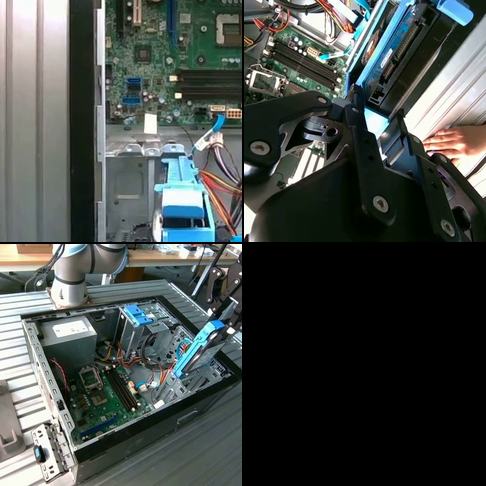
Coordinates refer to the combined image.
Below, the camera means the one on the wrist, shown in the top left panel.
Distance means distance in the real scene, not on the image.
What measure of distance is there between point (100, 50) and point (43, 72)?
192mm

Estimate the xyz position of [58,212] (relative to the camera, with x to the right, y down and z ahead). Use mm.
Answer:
(-80, 119, 448)

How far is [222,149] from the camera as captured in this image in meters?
0.415

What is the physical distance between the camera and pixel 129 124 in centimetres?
42.2

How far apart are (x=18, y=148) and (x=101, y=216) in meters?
0.213

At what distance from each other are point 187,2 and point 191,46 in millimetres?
55

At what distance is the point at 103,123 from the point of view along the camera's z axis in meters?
0.274

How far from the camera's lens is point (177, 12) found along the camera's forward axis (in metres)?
0.412

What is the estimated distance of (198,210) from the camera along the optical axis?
139 mm

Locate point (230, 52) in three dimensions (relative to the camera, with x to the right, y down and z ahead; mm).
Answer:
(136, -85, 407)

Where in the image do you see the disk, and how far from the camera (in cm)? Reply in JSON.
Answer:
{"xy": [186, 241], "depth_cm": 13.6}

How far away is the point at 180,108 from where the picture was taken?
41.3cm

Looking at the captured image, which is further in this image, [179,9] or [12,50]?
[12,50]

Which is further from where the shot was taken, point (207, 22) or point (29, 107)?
point (29, 107)

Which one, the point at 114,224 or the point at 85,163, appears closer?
the point at 85,163

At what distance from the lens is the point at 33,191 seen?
0.450m

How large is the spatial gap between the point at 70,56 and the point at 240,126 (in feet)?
0.825

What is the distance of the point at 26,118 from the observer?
448 mm
